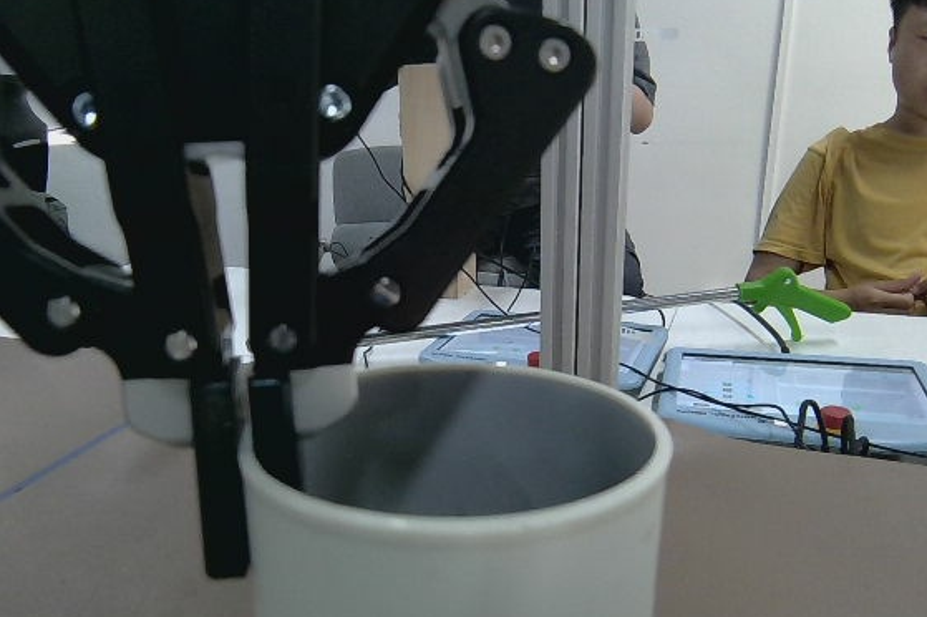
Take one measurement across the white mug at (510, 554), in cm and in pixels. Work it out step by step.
Physical size ≈ 7.1 cm
Edges: (252, 554), (657, 554)
Size in the image = 657 − 252 = 405 px
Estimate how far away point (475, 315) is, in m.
1.165
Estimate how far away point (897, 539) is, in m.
0.496
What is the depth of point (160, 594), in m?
0.482
